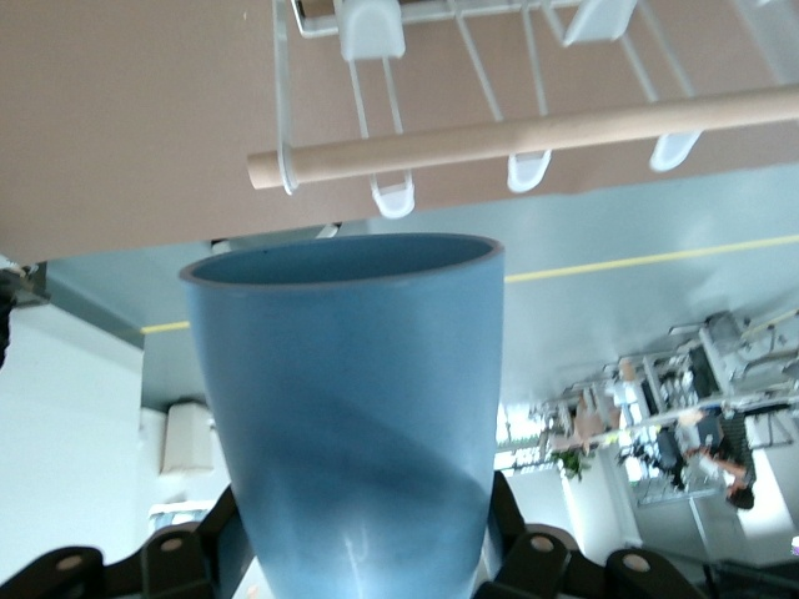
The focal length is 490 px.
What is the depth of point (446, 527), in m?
0.105
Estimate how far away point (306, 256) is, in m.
0.139
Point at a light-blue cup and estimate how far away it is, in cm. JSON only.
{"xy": [350, 374], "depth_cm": 8.7}
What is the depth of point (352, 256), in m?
0.144
